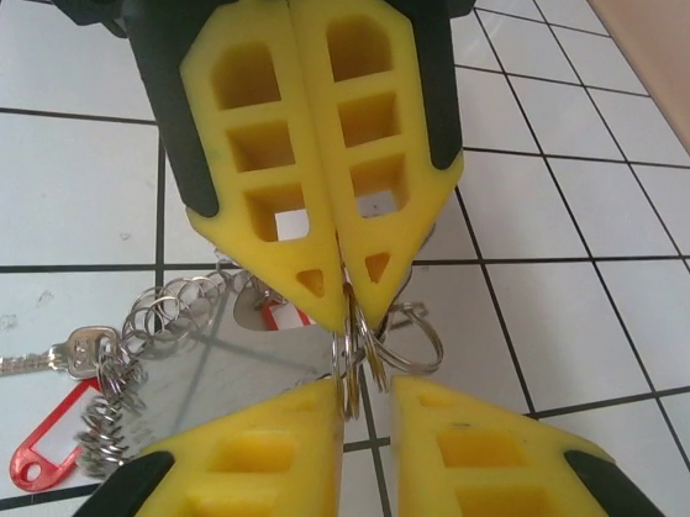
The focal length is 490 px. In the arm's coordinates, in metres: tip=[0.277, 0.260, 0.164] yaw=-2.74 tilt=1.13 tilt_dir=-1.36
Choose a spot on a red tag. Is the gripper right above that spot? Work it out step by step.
Red tag: pixel (48, 444)
Where the gripper would land: (240, 502)
Gap right in the image ≈ -0.080 m
Gap up in the image ≈ 0.018 m
Image right, in the arm's axes = (cos(yaw), sin(yaw)) = (cos(-2.74), sin(-2.74)) = (-0.920, -0.391)
Image up, in the arm's axes = (-sin(yaw), cos(yaw)) = (0.391, -0.920)
Move = gap right × image right + gap up × image up = -0.080 × (-0.920, -0.391) + 0.018 × (0.391, -0.920) = (0.081, 0.015) m
Goal = tip + move = (0.277, 0.260) + (0.081, 0.015) = (0.358, 0.275) m
Distance to move = √(0.081² + 0.015²) = 0.082 m
Lined up (within 0.02 m)? 0.082 ≥ 0.02, so no
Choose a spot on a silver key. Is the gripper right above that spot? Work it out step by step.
Silver key: pixel (38, 357)
Where the gripper would land: (240, 502)
Gap right in the image ≈ -0.095 m
Gap up in the image ≈ 0.052 m
Image right, in the arm's axes = (cos(yaw), sin(yaw)) = (cos(-2.74), sin(-2.74)) = (-0.920, -0.391)
Image up, in the arm's axes = (-sin(yaw), cos(yaw)) = (0.391, -0.920)
Move = gap right × image right + gap up × image up = -0.095 × (-0.920, -0.391) + 0.052 × (0.391, -0.920) = (0.108, -0.011) m
Goal = tip + move = (0.277, 0.260) + (0.108, -0.011) = (0.385, 0.249) m
Distance to move = √(0.108² + (-0.011)²) = 0.109 m
Lined up (within 0.02 m)? 0.109 ≥ 0.02, so no
